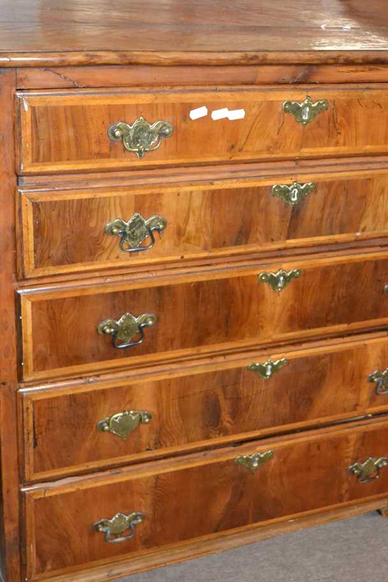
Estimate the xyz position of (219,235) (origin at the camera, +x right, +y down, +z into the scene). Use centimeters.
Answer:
(5, -11, 154)

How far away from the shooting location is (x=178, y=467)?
5.81ft

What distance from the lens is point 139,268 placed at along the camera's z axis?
152cm

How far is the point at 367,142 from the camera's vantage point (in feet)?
5.18

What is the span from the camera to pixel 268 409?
1.81 meters

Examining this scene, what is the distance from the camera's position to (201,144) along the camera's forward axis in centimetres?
144

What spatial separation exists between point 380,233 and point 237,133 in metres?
0.44

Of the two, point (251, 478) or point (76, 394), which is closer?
point (76, 394)

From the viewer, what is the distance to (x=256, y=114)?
146 cm

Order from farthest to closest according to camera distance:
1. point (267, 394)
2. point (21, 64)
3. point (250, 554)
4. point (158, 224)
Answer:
point (250, 554) → point (267, 394) → point (158, 224) → point (21, 64)

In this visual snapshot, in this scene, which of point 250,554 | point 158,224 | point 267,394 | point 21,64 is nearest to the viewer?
point 21,64

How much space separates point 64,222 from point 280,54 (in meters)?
0.48

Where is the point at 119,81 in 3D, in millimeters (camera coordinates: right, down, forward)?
(-122, -342, 1328)

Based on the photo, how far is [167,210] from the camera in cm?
147

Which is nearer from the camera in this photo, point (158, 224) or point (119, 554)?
point (158, 224)

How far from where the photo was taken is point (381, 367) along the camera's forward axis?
6.20 ft

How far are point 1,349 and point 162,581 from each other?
881 mm

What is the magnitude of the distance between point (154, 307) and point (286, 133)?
1.36 ft

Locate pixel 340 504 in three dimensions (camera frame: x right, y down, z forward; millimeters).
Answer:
(379, 552, 2058)

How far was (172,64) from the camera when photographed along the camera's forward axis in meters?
1.34

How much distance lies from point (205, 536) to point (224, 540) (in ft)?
0.18

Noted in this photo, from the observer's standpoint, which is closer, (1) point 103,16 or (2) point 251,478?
(1) point 103,16

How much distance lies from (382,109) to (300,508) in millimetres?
1008
